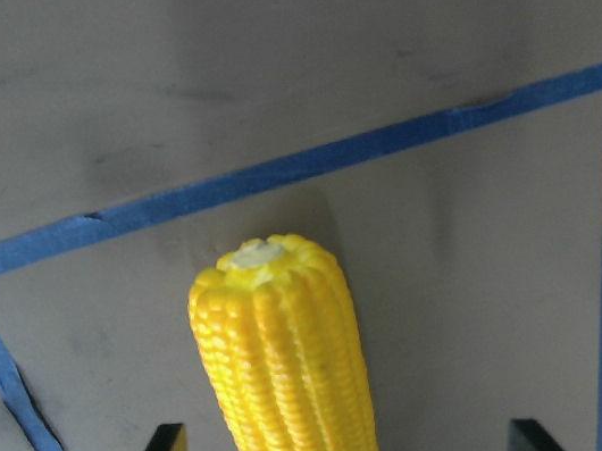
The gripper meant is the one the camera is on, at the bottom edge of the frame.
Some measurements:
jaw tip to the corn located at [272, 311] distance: 1.8 inches.
